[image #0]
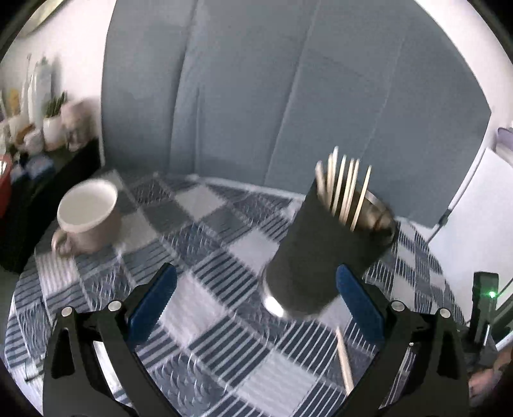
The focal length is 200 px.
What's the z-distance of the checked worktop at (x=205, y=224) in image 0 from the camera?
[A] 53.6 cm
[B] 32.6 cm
[B] 32.6 cm
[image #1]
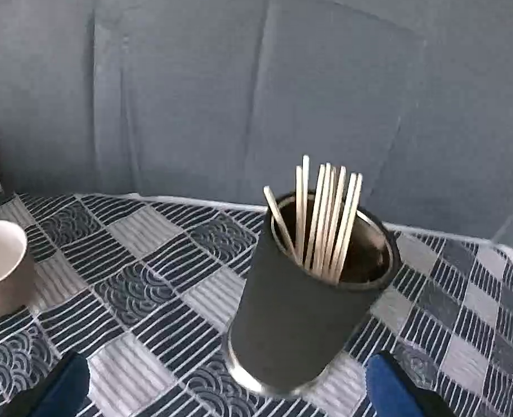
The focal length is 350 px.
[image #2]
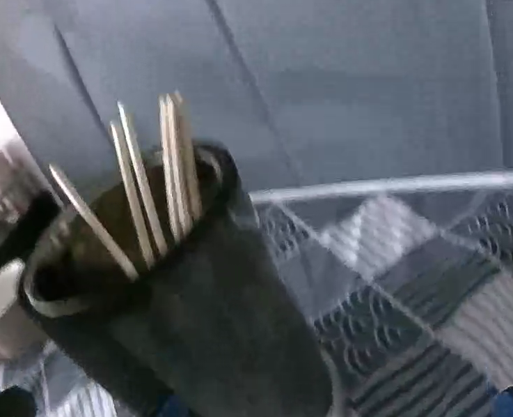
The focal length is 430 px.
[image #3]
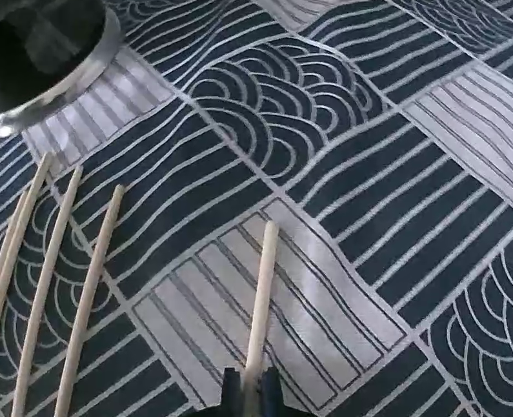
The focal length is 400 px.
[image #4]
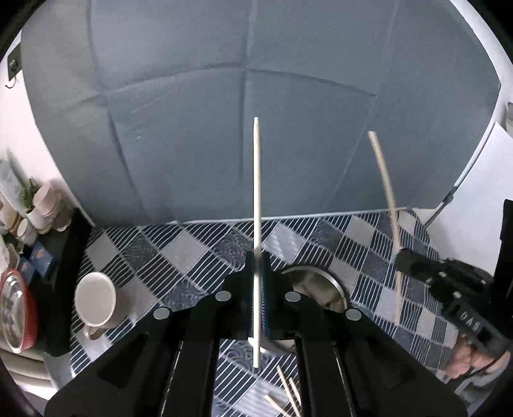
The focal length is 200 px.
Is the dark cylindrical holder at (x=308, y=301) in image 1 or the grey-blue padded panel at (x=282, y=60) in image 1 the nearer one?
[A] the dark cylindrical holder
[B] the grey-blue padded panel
[A] the dark cylindrical holder
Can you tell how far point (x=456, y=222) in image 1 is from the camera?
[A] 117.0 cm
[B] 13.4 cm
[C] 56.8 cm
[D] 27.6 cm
[C] 56.8 cm
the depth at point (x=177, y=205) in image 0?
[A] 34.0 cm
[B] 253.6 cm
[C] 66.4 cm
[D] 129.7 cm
[A] 34.0 cm
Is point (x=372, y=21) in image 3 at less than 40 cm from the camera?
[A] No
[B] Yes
[B] Yes
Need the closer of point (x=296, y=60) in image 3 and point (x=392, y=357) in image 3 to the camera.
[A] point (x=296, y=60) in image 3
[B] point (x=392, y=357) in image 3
[B] point (x=392, y=357) in image 3
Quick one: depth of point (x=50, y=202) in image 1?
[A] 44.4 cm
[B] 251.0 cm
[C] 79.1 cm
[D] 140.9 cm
[A] 44.4 cm
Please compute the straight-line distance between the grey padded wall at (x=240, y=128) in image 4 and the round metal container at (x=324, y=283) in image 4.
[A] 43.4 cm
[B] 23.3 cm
[B] 23.3 cm
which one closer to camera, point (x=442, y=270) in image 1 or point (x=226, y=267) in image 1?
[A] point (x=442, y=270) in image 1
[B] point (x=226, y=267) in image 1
[B] point (x=226, y=267) in image 1
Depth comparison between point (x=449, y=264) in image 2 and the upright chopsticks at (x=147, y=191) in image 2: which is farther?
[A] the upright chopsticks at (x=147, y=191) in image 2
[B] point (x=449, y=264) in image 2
[B] point (x=449, y=264) in image 2
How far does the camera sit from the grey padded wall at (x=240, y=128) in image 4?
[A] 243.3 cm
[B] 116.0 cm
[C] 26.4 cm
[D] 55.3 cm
[C] 26.4 cm
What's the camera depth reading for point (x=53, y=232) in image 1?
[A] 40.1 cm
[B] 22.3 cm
[A] 40.1 cm
